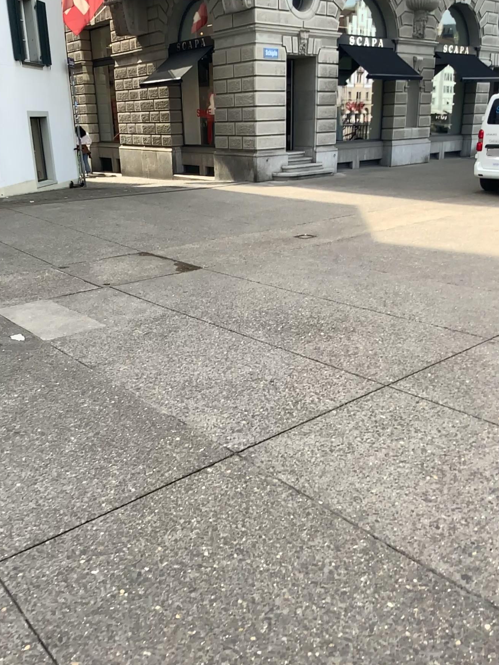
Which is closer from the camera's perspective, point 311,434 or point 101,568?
point 101,568

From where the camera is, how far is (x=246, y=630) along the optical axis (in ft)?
5.89

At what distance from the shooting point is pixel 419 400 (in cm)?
318

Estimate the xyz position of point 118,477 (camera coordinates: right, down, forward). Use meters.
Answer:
(-0.57, 0.63, 2.60)

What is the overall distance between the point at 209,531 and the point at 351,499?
58 centimetres

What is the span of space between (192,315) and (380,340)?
1.51 m

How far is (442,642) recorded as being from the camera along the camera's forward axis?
5.69 feet

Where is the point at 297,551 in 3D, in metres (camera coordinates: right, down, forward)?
(0.17, 0.77, 2.12)

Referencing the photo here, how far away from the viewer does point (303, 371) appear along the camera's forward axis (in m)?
3.60

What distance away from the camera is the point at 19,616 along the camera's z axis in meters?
1.87

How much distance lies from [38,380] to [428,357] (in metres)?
2.38

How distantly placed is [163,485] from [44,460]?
0.62 meters

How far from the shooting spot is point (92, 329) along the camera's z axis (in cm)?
451

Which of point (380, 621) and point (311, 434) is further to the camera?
point (311, 434)

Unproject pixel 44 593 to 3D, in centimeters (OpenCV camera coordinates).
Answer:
(-67, 85, 196)

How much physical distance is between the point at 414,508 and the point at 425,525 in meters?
0.11

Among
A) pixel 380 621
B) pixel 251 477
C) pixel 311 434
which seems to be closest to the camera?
pixel 380 621

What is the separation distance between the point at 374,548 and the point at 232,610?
0.56m

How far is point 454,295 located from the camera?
16.1ft

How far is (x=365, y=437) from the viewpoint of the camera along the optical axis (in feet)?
9.32

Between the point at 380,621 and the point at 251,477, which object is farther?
the point at 251,477

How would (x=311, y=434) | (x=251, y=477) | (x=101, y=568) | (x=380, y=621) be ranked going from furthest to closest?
(x=311, y=434)
(x=251, y=477)
(x=101, y=568)
(x=380, y=621)

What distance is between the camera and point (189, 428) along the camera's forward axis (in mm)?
3000
